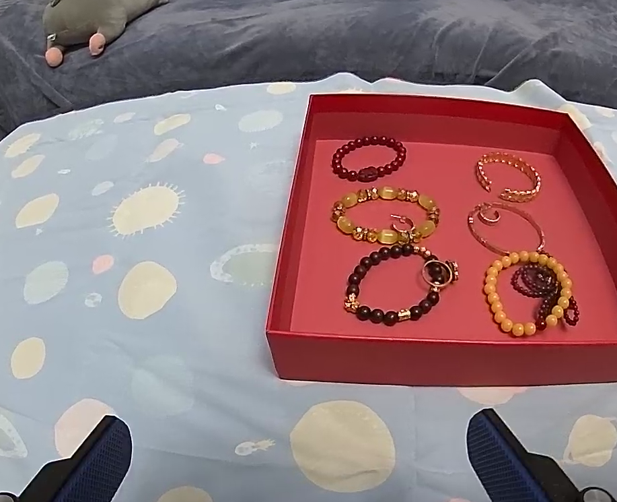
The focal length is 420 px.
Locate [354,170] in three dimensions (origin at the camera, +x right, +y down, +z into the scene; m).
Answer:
(0.039, -0.067, 0.342)

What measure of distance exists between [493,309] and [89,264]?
0.963 feet

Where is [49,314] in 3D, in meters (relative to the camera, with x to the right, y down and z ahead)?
(-0.193, 0.043, 0.263)

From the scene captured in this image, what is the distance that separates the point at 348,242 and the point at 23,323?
25.3 cm

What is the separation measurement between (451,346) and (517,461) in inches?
4.22

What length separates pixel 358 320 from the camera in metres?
0.242

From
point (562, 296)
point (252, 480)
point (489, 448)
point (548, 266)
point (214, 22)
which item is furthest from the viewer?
point (214, 22)

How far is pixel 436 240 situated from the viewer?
28.4cm

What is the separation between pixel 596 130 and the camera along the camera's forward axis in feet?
1.288

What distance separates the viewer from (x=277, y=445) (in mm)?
195

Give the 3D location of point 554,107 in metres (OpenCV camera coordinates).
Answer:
(0.279, -0.170, 0.394)

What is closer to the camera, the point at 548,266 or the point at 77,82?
the point at 548,266

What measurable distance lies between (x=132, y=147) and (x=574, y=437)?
457 mm

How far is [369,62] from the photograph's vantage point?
0.817 metres

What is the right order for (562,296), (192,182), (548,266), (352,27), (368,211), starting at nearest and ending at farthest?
(562,296)
(548,266)
(368,211)
(192,182)
(352,27)

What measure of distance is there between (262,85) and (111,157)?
0.648ft

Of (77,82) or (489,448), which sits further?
(77,82)

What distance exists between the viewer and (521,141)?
1.129 ft

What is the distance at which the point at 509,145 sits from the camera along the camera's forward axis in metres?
0.350

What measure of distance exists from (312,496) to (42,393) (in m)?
0.185

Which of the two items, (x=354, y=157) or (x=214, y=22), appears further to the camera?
(x=214, y=22)

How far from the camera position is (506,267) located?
25.9 cm

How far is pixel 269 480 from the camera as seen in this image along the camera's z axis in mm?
182
